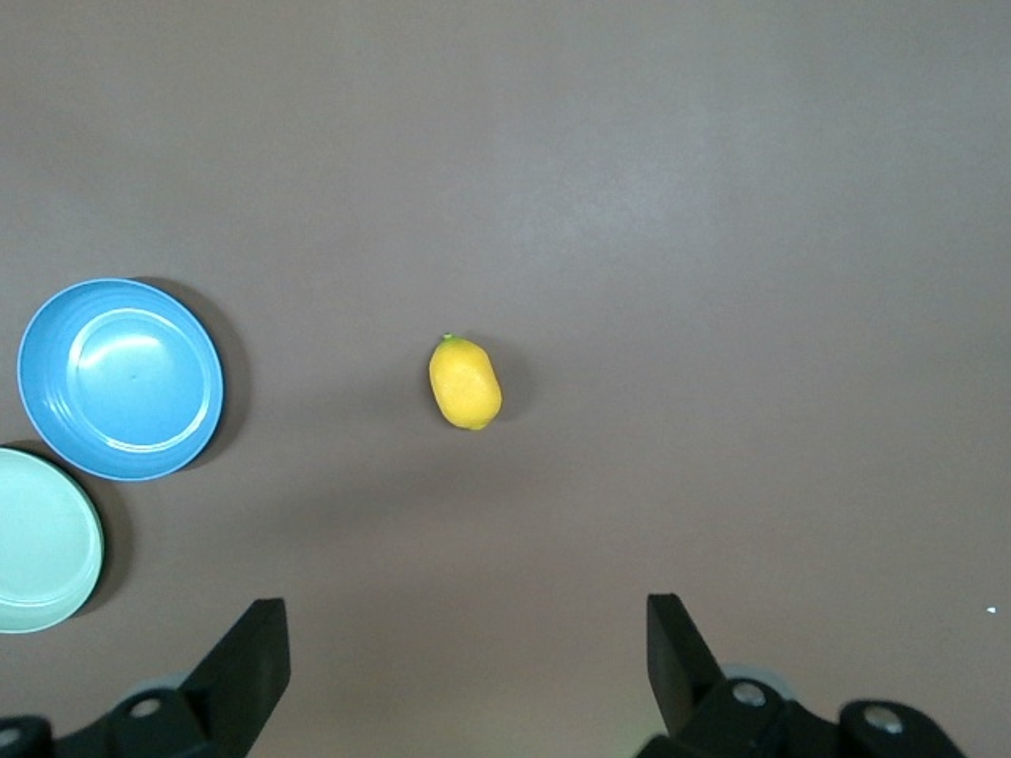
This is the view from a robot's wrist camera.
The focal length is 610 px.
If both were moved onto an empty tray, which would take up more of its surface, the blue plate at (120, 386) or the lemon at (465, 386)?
the blue plate
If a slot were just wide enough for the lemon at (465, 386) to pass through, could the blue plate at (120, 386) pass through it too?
no
